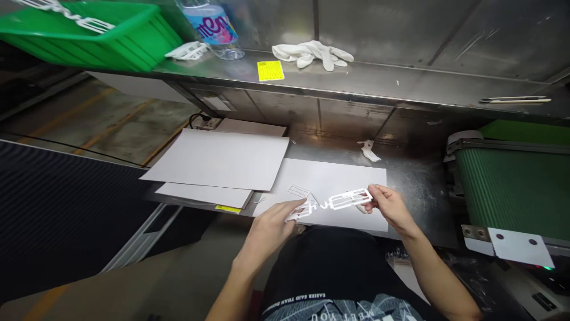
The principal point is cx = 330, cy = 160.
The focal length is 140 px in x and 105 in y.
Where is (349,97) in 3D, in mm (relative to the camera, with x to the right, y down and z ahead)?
(39, -175, 298)

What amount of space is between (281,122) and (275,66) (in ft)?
1.229

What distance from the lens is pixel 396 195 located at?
0.305m

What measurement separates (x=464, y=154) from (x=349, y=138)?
1.426 feet

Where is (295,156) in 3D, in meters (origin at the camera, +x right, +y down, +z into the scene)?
(-0.167, -0.026, 0.653)

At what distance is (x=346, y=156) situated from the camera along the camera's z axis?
0.649 metres

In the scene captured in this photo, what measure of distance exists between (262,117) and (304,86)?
17.04 inches

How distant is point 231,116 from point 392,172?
2.708 feet

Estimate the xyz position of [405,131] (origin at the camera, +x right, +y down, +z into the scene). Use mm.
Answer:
(373, -191, 707)

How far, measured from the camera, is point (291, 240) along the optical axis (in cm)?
49.7

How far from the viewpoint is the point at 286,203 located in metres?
0.306

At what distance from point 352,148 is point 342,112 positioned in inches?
8.83

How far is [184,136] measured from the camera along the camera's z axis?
0.629 m

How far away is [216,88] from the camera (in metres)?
0.510

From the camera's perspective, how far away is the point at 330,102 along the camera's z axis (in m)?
0.495

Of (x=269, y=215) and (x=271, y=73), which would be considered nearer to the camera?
(x=269, y=215)

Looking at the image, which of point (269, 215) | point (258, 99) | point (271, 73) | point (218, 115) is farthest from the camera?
point (218, 115)

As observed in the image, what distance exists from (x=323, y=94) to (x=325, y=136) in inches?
16.01

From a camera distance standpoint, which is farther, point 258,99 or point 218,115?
point 218,115

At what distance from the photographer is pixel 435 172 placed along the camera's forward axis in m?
0.642

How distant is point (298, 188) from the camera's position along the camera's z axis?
1.866 ft

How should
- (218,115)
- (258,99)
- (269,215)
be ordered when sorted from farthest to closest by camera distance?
(218,115), (258,99), (269,215)
